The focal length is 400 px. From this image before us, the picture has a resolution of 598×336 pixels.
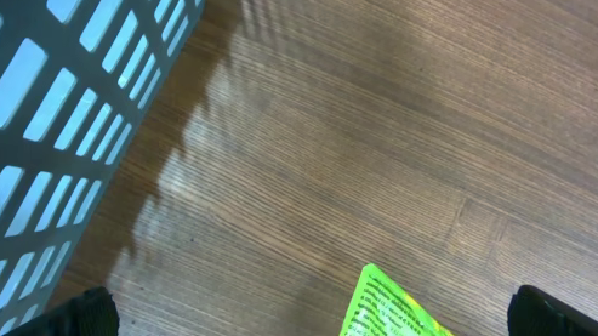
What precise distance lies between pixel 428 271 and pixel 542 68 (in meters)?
0.191

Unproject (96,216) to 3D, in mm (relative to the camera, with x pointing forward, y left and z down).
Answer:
(272, 137, 33)

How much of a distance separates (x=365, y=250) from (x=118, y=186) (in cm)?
17.9

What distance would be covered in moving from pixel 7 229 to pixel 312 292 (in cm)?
18.4

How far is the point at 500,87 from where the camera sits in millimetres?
307

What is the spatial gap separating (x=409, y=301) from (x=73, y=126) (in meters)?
0.214

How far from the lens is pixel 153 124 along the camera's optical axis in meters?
0.284

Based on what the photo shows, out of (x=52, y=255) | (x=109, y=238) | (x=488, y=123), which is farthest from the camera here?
(x=488, y=123)

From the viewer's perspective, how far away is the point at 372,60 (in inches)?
11.91

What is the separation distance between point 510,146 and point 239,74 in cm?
21.5

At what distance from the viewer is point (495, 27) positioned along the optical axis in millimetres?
314

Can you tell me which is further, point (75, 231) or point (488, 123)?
point (488, 123)

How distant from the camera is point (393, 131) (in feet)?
0.970

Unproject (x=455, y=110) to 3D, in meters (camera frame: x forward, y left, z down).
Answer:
(0.301, -0.122, -0.044)

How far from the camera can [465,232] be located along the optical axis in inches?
11.35

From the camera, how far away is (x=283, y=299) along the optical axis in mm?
273

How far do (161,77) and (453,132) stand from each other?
0.213m

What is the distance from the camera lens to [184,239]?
27.4cm

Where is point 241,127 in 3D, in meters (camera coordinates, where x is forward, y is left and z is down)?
(0.288, 0.041, -0.029)

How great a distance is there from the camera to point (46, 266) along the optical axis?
206 millimetres

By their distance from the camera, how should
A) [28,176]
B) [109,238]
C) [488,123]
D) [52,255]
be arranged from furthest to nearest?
1. [488,123]
2. [109,238]
3. [52,255]
4. [28,176]

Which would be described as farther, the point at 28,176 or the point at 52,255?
the point at 52,255

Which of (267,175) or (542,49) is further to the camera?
(542,49)
